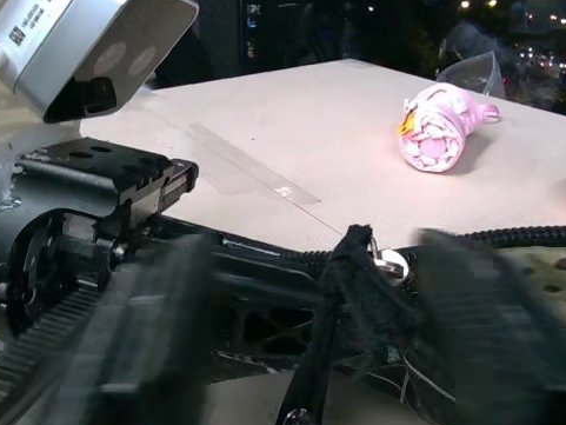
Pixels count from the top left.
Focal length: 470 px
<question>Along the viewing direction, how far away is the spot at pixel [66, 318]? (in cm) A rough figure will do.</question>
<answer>About 10 centimeters.</answer>
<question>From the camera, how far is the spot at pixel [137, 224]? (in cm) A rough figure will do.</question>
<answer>It's roughly 12 centimeters from the lens.</answer>
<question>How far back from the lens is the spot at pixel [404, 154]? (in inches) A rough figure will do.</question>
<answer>Roughly 16 inches from the viewpoint.</answer>
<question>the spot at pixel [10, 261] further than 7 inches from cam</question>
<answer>No.</answer>
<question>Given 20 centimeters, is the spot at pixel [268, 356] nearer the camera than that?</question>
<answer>Yes.</answer>
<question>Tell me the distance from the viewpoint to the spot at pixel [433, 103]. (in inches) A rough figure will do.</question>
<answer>Somewhere near 16 inches.</answer>
